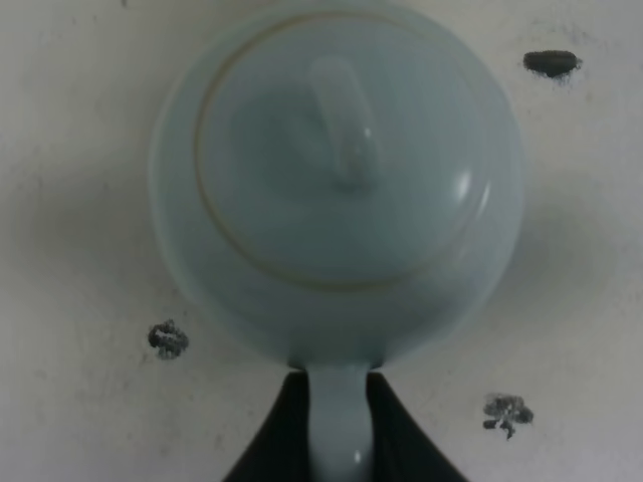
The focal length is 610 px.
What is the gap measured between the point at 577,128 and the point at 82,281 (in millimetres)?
146

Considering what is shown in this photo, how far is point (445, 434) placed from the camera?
0.171 metres

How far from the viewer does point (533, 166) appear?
16.8cm

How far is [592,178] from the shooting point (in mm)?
167

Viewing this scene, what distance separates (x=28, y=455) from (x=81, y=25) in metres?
0.127

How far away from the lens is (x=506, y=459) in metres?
0.169

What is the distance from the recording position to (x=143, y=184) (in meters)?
0.178

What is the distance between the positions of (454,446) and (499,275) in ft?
0.161

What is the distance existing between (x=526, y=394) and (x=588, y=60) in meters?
0.091

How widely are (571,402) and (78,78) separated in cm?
16.7

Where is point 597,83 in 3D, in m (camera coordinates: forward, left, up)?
(0.165, -0.073, 0.041)

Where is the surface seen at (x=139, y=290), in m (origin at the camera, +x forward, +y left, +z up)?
(0.179, 0.053, -0.015)

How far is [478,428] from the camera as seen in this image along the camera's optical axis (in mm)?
170

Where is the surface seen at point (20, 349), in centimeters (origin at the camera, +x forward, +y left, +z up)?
(18.2, 8.9, -3.3)

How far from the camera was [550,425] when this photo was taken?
168mm

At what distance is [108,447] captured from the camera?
0.179 m

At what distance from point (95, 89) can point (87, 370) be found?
3.22 inches

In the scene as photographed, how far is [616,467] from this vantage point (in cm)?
16.6
